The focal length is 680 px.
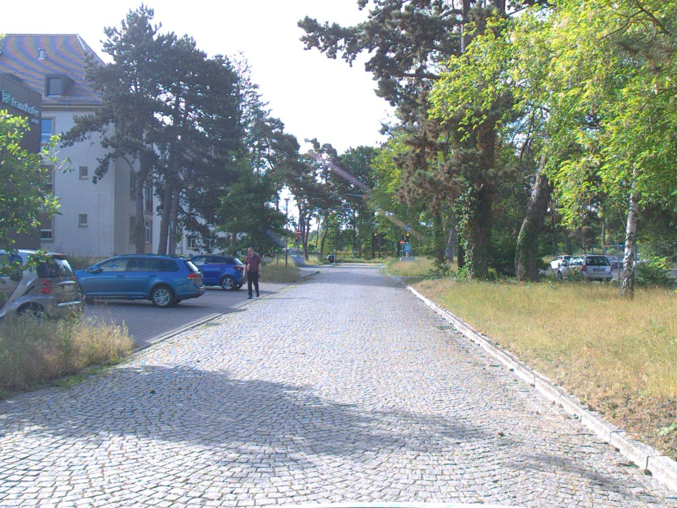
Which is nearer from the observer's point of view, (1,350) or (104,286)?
(1,350)

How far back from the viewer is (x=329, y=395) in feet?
24.9

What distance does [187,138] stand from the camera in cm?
4724

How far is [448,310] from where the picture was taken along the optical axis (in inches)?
738

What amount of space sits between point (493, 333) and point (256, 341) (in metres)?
4.42

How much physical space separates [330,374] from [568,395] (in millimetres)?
3046

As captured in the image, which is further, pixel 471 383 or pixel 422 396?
pixel 471 383

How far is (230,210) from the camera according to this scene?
42.2 m

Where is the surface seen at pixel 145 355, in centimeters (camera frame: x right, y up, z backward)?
(-309, -155, -1111)

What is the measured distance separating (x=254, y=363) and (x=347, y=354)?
1618 millimetres

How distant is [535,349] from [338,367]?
121 inches

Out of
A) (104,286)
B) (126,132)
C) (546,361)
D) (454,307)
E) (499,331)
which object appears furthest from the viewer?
(126,132)

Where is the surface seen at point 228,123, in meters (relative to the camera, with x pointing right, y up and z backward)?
(-8.06, 9.09, -50.38)

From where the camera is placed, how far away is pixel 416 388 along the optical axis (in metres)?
8.01

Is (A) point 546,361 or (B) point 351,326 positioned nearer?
(A) point 546,361

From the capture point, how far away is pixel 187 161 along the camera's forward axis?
180 ft

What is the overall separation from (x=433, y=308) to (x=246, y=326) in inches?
305

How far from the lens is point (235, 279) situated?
97.6 ft

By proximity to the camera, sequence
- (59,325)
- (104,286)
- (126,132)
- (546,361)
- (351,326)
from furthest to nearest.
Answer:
(126,132)
(104,286)
(351,326)
(59,325)
(546,361)

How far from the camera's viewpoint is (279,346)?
11860 millimetres

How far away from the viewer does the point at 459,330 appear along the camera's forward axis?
15.3m

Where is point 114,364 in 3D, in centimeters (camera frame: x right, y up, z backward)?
(-326, -154, -1014)

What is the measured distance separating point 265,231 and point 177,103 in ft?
57.8
